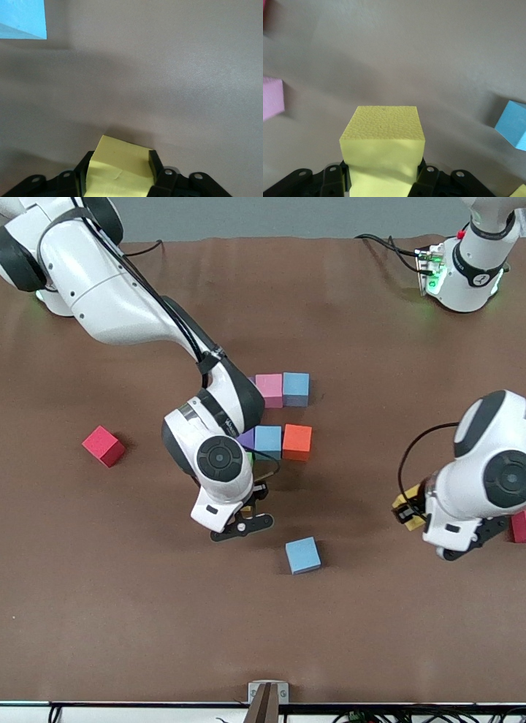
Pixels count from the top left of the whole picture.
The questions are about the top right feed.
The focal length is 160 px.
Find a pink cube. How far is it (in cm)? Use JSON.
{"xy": [271, 98], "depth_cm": 27.7}
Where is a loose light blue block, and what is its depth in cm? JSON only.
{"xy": [513, 129], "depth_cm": 25.4}
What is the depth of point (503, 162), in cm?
32.2
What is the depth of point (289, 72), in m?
0.290
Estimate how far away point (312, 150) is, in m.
0.343
